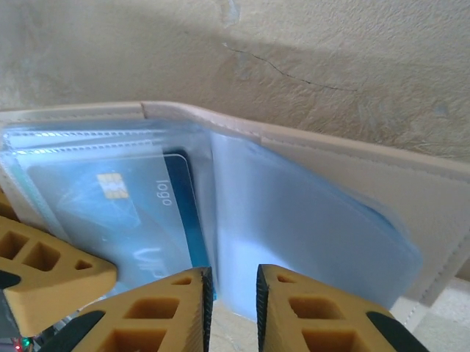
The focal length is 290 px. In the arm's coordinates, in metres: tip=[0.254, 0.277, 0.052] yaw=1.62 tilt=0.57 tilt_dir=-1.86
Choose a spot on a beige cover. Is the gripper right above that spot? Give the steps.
Beige cover: at (424, 188)
Where the gripper would land: (256, 256)
Gap right in the picture ≈ 0.048 m
Gap up in the picture ≈ 0.032 m
Picture right, in the arm's axes = (cos(yaw), sin(yaw)) = (cos(1.62), sin(1.62)) = (-0.049, 0.999)
Picture up, in the arm's axes = (-sin(yaw), cos(yaw)) = (-0.999, -0.049)
Move = gap right · picture right + gap up · picture up = 0.048 · (-0.049, 0.999) + 0.032 · (-0.999, -0.049) = (-0.034, 0.046) m
Goal = tip + move = (0.254, 0.277) + (-0.034, 0.046) = (0.220, 0.323) m
Distance to move = √((-0.034)² + 0.046²) = 0.057 m
Lined up (within 0.02 m)? 0.057 ≥ 0.02, so no
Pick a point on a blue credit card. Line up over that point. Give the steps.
Blue credit card: at (126, 210)
Where the gripper would land: (256, 256)
Gap right in the picture ≈ -0.045 m
Gap up in the picture ≈ 0.016 m
Picture right, in the arm's axes = (cos(yaw), sin(yaw)) = (cos(1.62), sin(1.62)) = (-0.049, 0.999)
Picture up, in the arm's axes = (-sin(yaw), cos(yaw)) = (-0.999, -0.049)
Move = gap right · picture right + gap up · picture up = -0.045 · (-0.049, 0.999) + 0.016 · (-0.999, -0.049) = (-0.014, -0.046) m
Goal = tip + move = (0.254, 0.277) + (-0.014, -0.046) = (0.240, 0.231) m
Distance to move = √((-0.014)² + (-0.046)²) = 0.048 m
Lined up already (within 0.02 m)? 0.048 ≥ 0.02, so no
